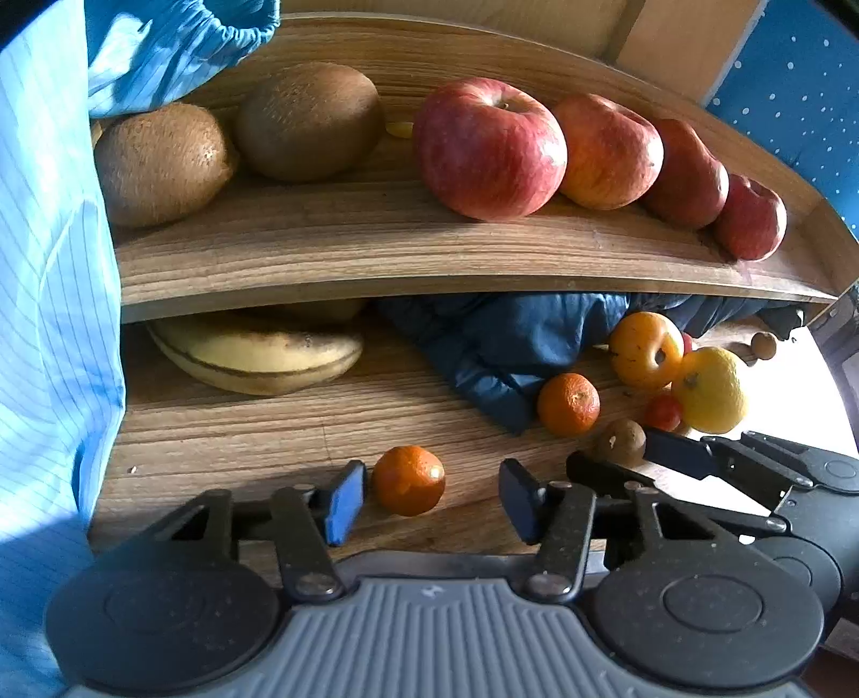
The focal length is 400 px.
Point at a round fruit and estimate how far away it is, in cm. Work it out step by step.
Pixel: (407, 473)
Edge pixels: (371, 481), (444, 481)
Apparent span = 444 − 371 = 73 px
Actual span ≈ 2.9 cm
Distance from the camera = focal length × actual span ÷ apparent span = 400 × 2.9 ÷ 73 = 15.9 cm
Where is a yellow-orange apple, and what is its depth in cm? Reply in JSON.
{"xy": [612, 146], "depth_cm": 14.5}
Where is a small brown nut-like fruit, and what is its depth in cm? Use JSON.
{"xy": [621, 442], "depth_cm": 18.4}
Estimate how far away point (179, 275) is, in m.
0.12
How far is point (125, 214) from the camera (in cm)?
10.6
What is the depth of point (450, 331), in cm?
18.5
